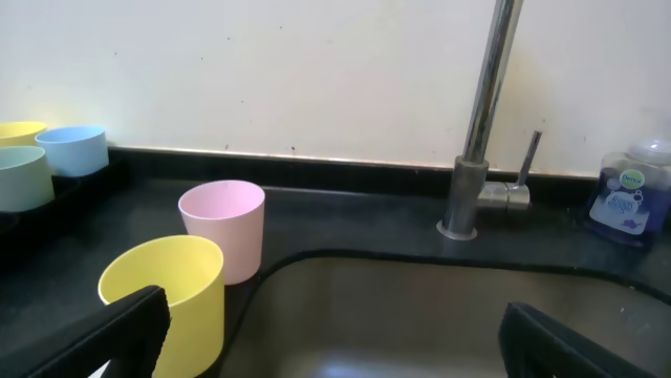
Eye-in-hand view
Is it true that the pink cup at [222, 204] is anywhere but the right half of the image?
(A) no (B) yes
(B)
If the pink cup at [222, 204] is dragged toward the pale green cup at [26, 187], which side of the pink cup at [222, 204] trails, right or left?
(A) left (B) right
(B)
Does the pale green cup at [26, 187] appear somewhere other than right of the photo's centre?
(A) yes (B) no
(A)
